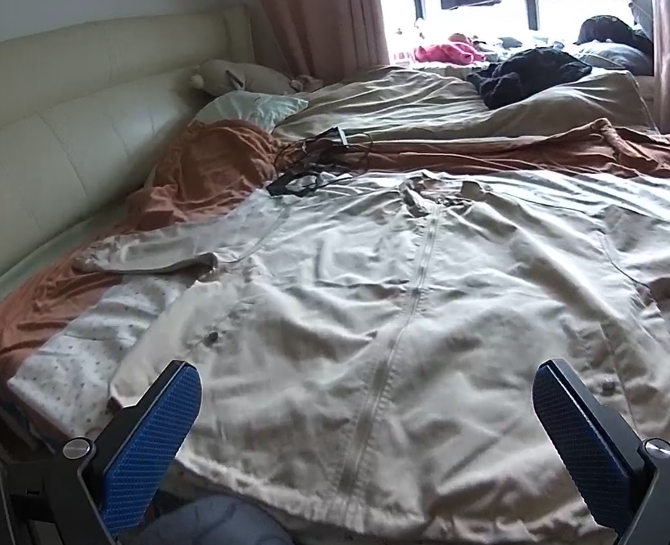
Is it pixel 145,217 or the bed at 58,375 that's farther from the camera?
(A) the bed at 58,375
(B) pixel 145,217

B

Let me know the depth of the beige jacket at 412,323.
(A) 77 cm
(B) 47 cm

B

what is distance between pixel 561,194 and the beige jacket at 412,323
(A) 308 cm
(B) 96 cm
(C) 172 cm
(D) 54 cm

D

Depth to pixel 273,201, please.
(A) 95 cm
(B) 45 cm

A

